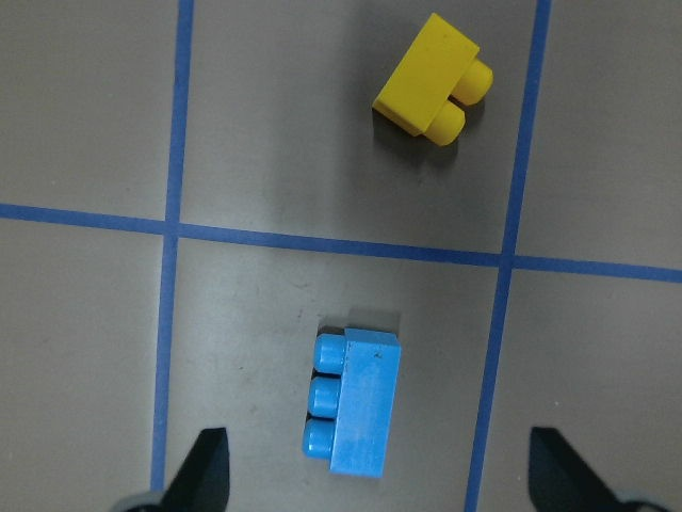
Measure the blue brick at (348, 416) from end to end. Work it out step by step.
Physical size ≈ 10.0 cm
Edges: (341, 473), (360, 329)
Size in the image = √((360 − 341)² + (473 − 329)²) = 145 px
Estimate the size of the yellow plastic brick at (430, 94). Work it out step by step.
Physical size ≈ 6.6 cm
Edges: (407, 130), (468, 39)
Size in the image = √((468 − 407)² + (130 − 39)²) = 110 px
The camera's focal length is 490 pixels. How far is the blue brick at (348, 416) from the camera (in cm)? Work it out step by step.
Distance from the camera = focal length × physical size ÷ size in the image = 490 × 10.0 ÷ 145 = 33.8 cm
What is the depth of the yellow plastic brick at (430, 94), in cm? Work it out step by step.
Distance from the camera = focal length × physical size ÷ size in the image = 490 × 6.6 ÷ 110 = 29.4 cm
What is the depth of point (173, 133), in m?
0.335
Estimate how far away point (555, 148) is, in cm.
34.9
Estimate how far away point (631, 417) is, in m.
0.383
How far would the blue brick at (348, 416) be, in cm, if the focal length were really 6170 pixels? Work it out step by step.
Distance from the camera = focal length × physical size ÷ size in the image = 6170 × 10.0 ÷ 145 = 425.5 cm
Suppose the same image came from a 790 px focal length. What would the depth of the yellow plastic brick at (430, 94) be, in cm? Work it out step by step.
Distance from the camera = focal length × physical size ÷ size in the image = 790 × 6.6 ÷ 110 = 47.4 cm
